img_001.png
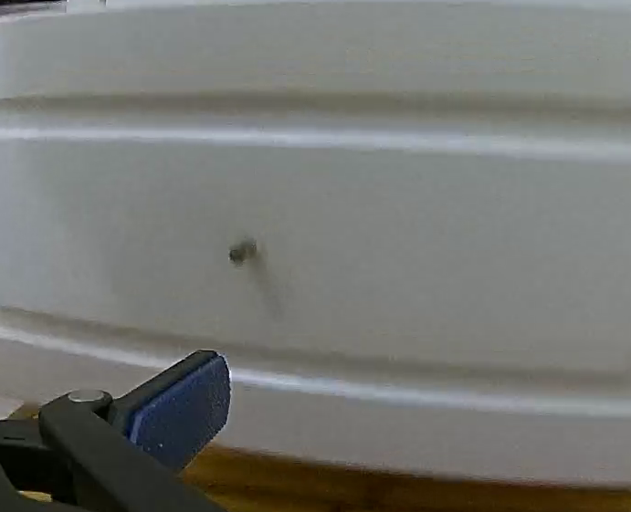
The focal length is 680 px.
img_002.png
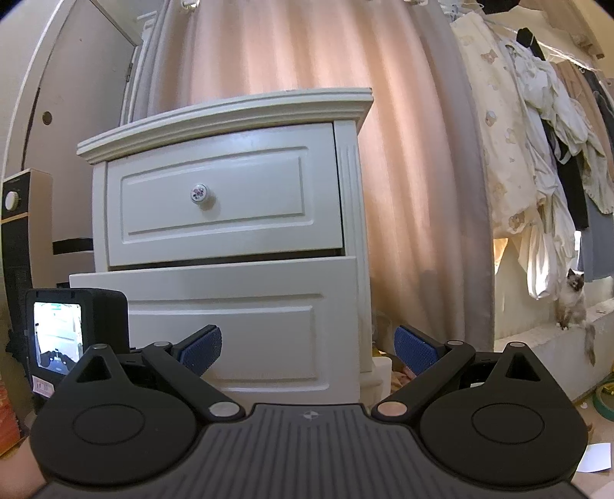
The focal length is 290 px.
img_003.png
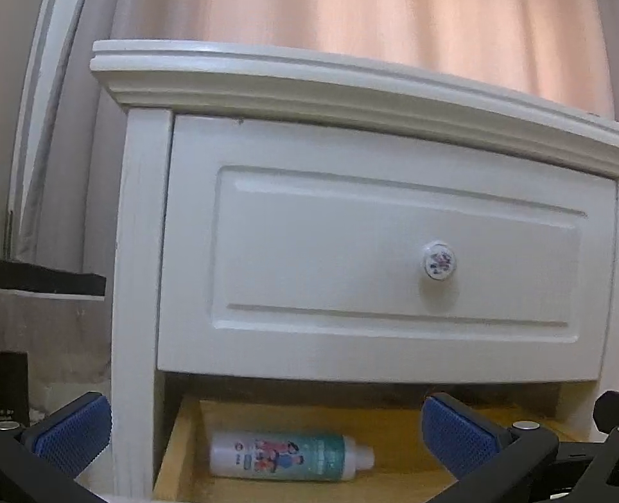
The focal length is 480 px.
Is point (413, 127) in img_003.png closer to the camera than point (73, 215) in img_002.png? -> Yes.
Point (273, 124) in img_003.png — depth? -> 33.6 centimetres.
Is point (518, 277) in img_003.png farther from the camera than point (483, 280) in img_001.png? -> Yes.
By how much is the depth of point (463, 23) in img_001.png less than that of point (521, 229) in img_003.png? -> 15.8 centimetres.
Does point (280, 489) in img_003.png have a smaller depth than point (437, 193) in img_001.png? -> No.
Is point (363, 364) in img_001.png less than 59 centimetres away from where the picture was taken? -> Yes.
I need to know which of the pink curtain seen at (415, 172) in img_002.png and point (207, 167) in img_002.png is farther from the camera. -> The pink curtain seen at (415, 172) in img_002.png.
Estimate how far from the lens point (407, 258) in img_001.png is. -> 23.9 centimetres.
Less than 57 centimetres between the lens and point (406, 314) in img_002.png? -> No.
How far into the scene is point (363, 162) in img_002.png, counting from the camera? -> 83.5 centimetres.
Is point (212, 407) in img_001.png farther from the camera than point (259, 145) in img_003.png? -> No.
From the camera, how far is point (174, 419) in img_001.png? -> 11.0 centimetres.
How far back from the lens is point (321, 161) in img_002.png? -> 39.0 centimetres.
